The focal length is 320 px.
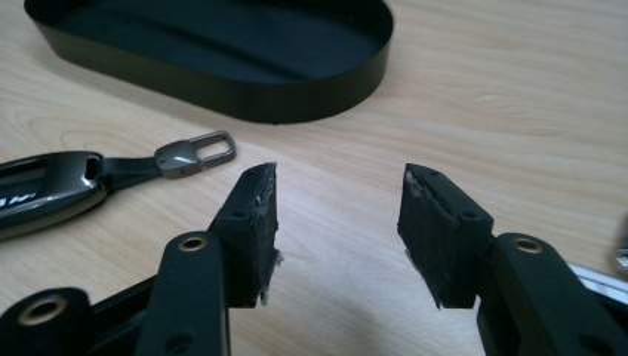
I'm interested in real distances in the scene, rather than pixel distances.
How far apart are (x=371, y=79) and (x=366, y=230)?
0.333 feet

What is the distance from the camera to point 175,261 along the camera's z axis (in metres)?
0.063

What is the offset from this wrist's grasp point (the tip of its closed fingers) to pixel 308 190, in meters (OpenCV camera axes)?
(-0.011, 0.000, 0.054)

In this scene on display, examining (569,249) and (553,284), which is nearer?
(553,284)

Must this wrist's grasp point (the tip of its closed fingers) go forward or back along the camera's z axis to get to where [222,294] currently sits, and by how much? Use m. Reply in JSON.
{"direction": "back", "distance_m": 0.057}

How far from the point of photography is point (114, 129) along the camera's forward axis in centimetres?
19.7

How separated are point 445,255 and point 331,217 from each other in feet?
0.274

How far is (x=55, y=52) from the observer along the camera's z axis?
0.246 m

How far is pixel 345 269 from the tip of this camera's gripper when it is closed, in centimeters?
4.3

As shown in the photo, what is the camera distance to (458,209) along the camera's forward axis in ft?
0.242

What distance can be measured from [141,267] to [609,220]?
0.719 ft

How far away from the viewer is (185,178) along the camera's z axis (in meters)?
0.173

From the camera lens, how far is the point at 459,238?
72 mm

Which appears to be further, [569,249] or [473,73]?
[473,73]

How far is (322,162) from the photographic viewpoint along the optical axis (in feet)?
0.586

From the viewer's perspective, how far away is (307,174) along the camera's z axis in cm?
17.4

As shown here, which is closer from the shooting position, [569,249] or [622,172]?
[569,249]

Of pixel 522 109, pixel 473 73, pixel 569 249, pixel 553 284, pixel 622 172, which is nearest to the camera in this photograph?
pixel 553 284

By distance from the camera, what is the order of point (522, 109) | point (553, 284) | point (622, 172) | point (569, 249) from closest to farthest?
point (553, 284)
point (569, 249)
point (622, 172)
point (522, 109)

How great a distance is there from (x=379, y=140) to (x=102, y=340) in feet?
0.528

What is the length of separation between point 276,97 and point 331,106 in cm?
3.4

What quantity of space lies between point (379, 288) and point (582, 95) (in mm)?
202

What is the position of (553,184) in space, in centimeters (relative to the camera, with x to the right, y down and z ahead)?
(12.6, 0.4, 16.8)

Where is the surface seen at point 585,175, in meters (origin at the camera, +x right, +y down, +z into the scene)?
(0.146, -0.001, 0.171)

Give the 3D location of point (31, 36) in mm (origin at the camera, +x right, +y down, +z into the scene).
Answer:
(-236, -119, 269)

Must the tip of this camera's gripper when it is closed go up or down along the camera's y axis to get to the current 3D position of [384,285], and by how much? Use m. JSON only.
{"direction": "down", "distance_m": 0.039}

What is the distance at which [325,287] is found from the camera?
135 millimetres
